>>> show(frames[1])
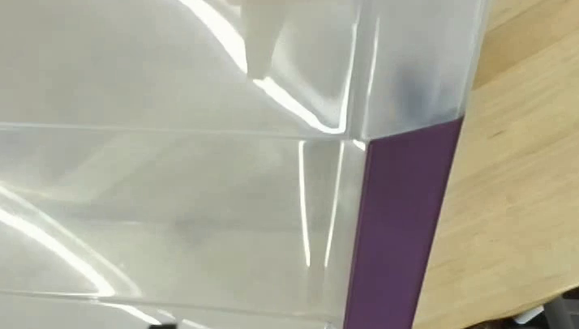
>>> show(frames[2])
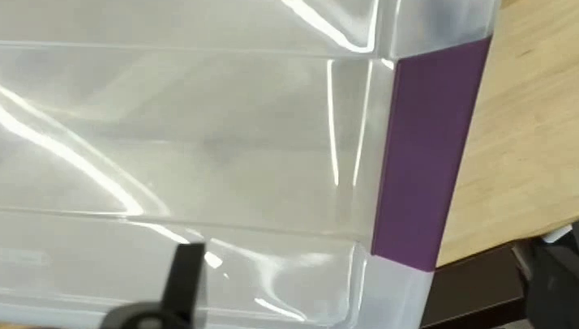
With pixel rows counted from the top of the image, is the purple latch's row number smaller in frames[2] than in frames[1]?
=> yes
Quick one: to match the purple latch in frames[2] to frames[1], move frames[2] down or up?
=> down
